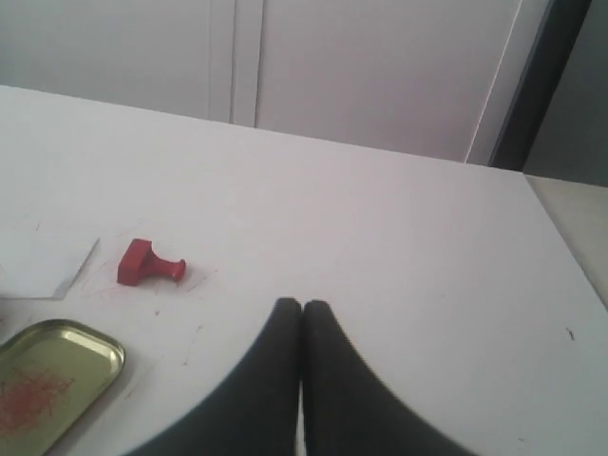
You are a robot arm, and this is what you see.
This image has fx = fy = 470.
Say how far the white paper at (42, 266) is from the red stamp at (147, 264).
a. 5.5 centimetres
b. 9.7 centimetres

b

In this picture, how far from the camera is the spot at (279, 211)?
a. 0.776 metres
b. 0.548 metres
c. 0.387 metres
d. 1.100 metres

b

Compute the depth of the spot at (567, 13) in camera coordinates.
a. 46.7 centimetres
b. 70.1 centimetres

b

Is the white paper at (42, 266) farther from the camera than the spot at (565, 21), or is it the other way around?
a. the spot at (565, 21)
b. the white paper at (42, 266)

a

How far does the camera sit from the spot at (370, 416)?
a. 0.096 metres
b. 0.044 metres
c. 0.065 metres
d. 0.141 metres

c

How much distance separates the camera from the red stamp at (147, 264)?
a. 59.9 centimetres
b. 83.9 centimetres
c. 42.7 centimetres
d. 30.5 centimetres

c

